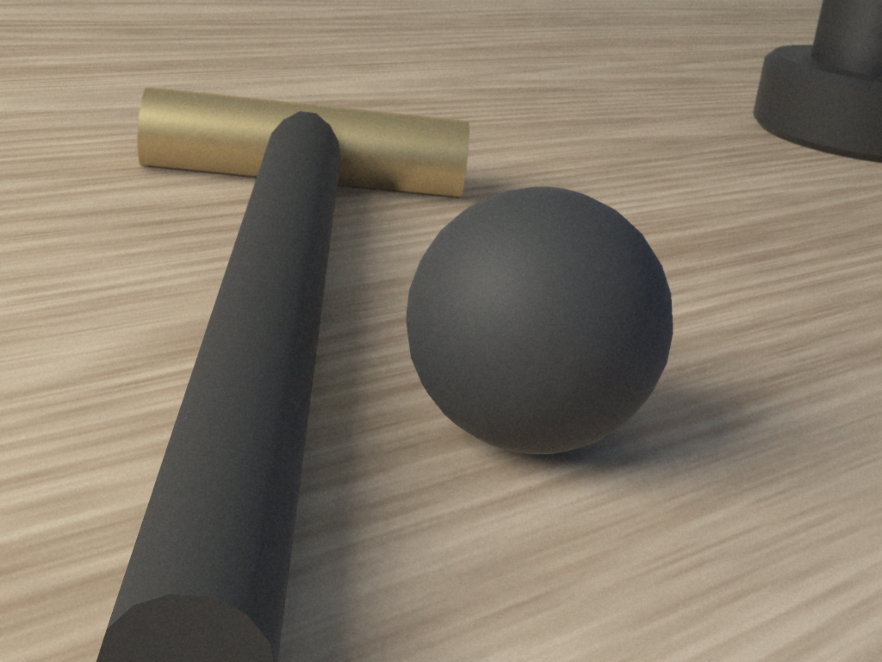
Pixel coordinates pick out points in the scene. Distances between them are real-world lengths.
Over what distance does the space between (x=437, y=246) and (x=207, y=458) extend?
7.7 cm

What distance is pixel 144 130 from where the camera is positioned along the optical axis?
1.415 feet

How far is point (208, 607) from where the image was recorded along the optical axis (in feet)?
0.585

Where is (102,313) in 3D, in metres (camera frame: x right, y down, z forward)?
(-0.085, -0.004, 0.327)

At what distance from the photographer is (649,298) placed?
0.851 ft

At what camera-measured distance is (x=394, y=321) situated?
344mm

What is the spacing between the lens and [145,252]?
14.55 inches

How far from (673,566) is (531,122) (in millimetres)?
355

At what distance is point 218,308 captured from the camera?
0.284 metres

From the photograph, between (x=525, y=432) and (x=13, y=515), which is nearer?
(x=13, y=515)

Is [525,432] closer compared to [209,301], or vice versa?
[525,432]

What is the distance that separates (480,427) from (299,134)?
0.175 metres

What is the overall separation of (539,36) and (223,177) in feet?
1.283

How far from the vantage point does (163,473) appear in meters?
0.217

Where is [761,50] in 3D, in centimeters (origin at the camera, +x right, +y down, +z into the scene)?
(20.7, -18.1, 84.1)

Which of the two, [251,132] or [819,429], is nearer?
[819,429]

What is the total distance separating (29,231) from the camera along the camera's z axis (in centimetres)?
37.5
